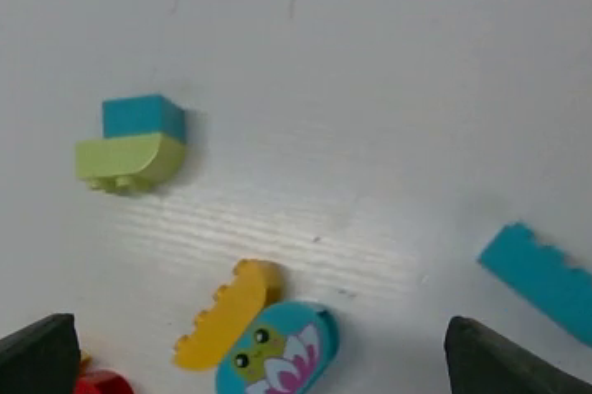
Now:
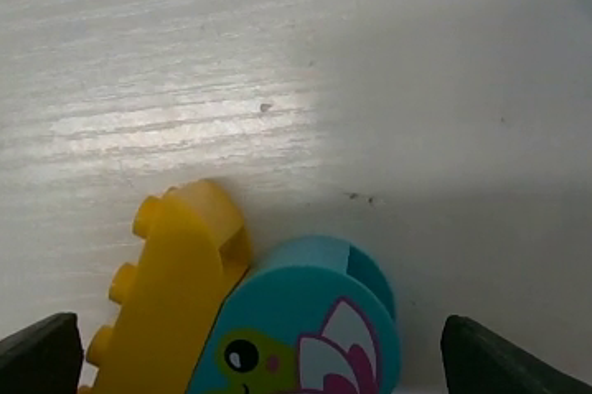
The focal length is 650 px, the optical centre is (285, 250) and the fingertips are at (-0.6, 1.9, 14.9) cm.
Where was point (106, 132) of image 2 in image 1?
[242, 225]
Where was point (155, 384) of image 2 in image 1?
[220, 340]
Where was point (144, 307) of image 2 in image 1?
[226, 305]
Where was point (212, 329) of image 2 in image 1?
[252, 321]
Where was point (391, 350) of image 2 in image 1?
[326, 350]
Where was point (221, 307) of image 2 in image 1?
[259, 313]
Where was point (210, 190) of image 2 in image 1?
[270, 264]
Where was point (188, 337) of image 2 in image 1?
[240, 322]
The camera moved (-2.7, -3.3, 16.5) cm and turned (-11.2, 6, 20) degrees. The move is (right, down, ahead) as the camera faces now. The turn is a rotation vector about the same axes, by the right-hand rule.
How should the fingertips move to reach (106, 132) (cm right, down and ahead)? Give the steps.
In image 1: (242, 225)
Lens distortion: small
Without the rotation = (242, 225) rotated by (11.2, -6, -20) degrees = (143, 126)
Shift in x = 143 − 106 = 37 px
Pixels from centre = 143 − 285 = -142 px
Depth = (focal length × move right − pixels from centre × move ahead) / shift = (650 × (-2.7) − (-142) × 16.5) / 37 = (-1755 − (-2343)) / 37 = 588 / 37 = 15.9 cm
Right of the camera = (x − centre x) × depth / focal length = (106 − 285) × 15.9 / 650 = -4.4 cm
Down from the camera = (y − centre y) × depth / focal length = (132 − 250) × 15.9 / 650 = -2.9 cm
From the fingertips = (right, down, depth) − fingertips = (-4.4, -2.9, 15.9) − (-0.6, 1.9, 14.9) = (-3.8, -4.8, 1.0) cm
If I closed now, would that point be between the fingertips? no
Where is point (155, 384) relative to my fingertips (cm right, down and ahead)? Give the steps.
In image 1: (220, 340)
Lens distortion: small
Without the rotation = (220, 340) rotated by (11.2, -6, -20) degrees = (166, 244)
Shift in y = 244 − 384 = -140 px
Pixels from centre = 244 − 250 = -6 px
Depth = (focal length × move down − pixels from centre × move ahead) / shift = (650 × (-3.3) − (-6) × 16.5) / (-140) = (-2145 − (-99)) / (-140) = -2046 / (-140) = 14.6 cm
Right of the camera = (x − centre x) × depth / focal length = (155 − 285) × 14.6 / 650 = -2.9 cm
Down from the camera = (y − centre y) × depth / focal length = (384 − 250) × 14.6 / 650 = 3.0 cm
From the fingertips = (right, down, depth) − fingertips = (-2.9, 3.0, 14.6) − (-0.6, 1.9, 14.9) = (-2.3, 1.1, -0.3) cm
If I closed now, would that point be between the fingertips? maybe
